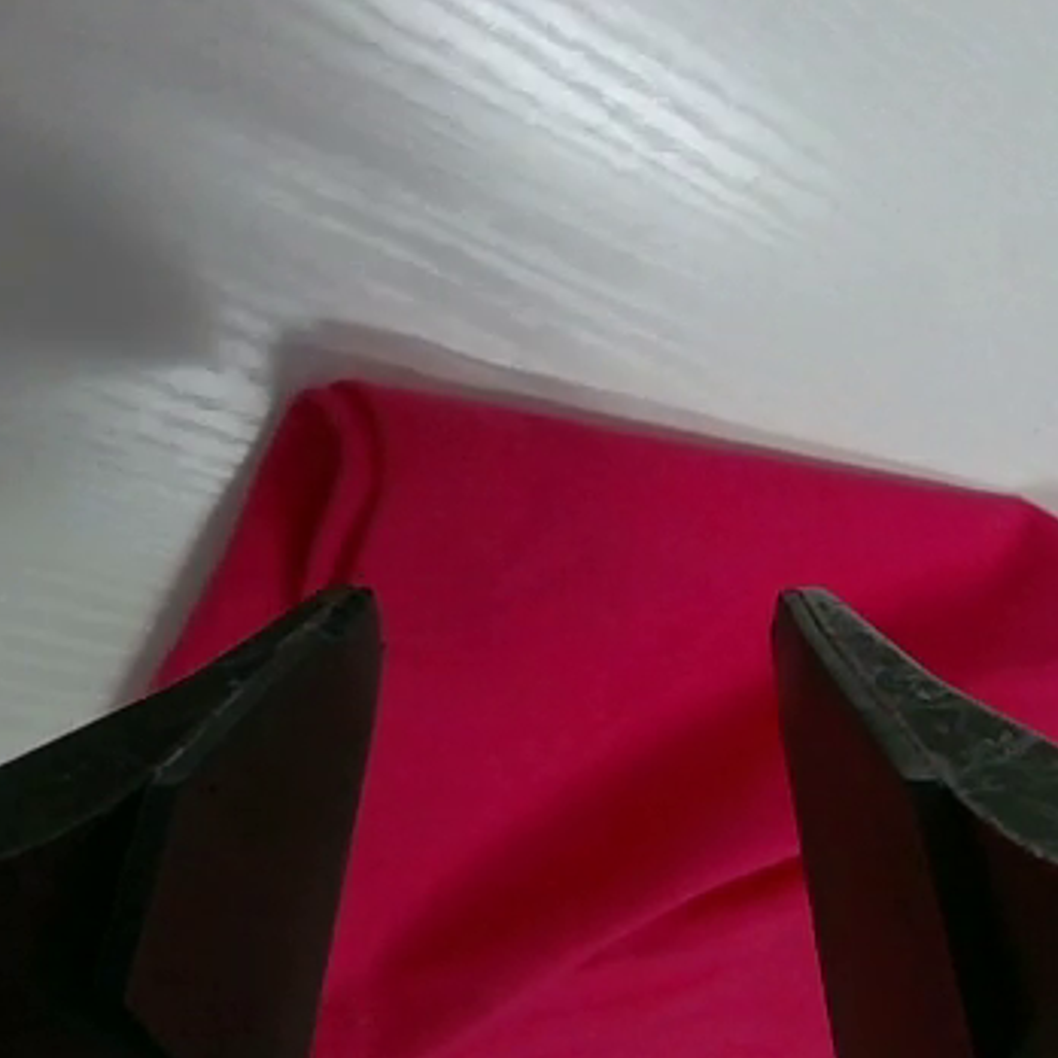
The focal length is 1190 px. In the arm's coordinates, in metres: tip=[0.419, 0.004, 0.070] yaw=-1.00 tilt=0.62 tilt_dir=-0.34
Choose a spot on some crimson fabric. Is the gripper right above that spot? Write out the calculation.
Crimson fabric: pixel (658, 995)
Spot straight below the gripper: (436, 451)
Error right in the image ≈ 0.049 m
Error up in the image ≈ -0.184 m
Image right, in the arm's axes = (cos(yaw), sin(yaw)) = (cos(-1.00), sin(-1.00)) = (0.540, -0.841)
Image up, in the arm's axes = (-sin(yaw), cos(yaw)) = (0.841, 0.540)
Move = error right × image right + error up × image up = 0.049 × (0.540, -0.841) + (-0.184) × (0.841, 0.540) = (-0.128, -0.141) m
New position = tip + move = (0.419, 0.004) + (-0.128, -0.141) = (0.291, -0.137) m
Distance to move = √((-0.128)² + (-0.141)²) = 0.190 m
Lined up (within 0.02 m)? 0.190 ≥ 0.02, so no
